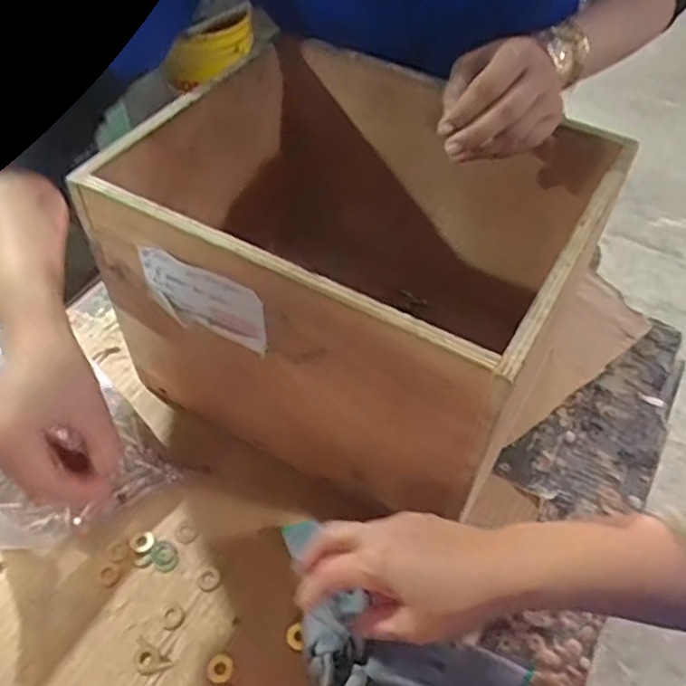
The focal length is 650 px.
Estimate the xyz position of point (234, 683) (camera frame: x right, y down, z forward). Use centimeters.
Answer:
(-7.7, 24.3, 46.5)

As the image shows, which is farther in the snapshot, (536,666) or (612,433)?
(612,433)

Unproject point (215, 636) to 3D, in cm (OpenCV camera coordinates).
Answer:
(-9.4, 21.8, 48.6)

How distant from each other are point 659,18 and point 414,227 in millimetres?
290

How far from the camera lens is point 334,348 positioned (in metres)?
0.415

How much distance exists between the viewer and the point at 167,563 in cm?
52.1

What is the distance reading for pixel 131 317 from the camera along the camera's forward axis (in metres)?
0.544

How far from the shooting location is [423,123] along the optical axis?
0.562 meters

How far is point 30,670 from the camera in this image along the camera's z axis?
0.473 metres

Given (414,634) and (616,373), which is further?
(616,373)

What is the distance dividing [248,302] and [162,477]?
0.679 feet

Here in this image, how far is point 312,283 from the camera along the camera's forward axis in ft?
1.270

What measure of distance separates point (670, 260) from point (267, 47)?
5.993ft

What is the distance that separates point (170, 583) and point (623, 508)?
0.382 meters

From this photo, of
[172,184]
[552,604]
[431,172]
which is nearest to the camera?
[552,604]

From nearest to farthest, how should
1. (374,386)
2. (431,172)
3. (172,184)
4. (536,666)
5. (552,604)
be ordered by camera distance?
(552,604)
(374,386)
(536,666)
(172,184)
(431,172)

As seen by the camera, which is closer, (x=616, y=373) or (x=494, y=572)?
(x=494, y=572)

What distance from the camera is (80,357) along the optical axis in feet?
1.366

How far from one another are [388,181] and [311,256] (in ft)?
0.410

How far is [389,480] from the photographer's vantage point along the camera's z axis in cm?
49.6

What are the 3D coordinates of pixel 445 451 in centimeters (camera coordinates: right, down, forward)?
(6.7, 7.0, 42.3)

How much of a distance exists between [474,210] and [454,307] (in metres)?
0.110

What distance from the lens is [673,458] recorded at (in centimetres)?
155.5
